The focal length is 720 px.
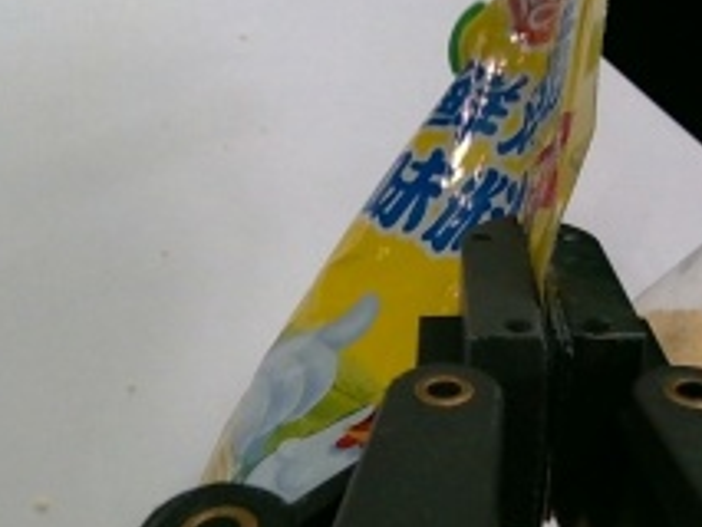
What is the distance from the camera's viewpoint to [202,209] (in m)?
0.27

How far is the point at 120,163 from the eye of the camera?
0.27m

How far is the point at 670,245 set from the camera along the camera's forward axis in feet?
1.36

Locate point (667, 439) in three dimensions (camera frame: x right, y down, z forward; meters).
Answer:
(0.029, 0.016, 0.063)

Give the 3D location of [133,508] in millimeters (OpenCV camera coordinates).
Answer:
(-56, 64, 195)

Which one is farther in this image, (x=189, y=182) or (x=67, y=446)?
(x=189, y=182)

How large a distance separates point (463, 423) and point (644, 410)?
1.8 centimetres

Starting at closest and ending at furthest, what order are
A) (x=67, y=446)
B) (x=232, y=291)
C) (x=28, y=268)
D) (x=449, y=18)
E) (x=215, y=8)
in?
1. (x=67, y=446)
2. (x=28, y=268)
3. (x=232, y=291)
4. (x=215, y=8)
5. (x=449, y=18)

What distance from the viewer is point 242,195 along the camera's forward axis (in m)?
0.28

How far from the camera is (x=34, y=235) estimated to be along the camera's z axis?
0.762 ft

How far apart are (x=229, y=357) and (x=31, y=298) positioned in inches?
2.31

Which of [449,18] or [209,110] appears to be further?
[449,18]

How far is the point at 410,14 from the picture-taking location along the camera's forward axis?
0.43 meters

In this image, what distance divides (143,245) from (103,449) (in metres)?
0.07

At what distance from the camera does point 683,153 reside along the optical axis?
50.7 cm

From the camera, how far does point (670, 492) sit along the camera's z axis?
61 millimetres

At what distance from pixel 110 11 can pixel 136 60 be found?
29 mm

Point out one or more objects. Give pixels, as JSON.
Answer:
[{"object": "yellow pouch", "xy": [492, 156]}]
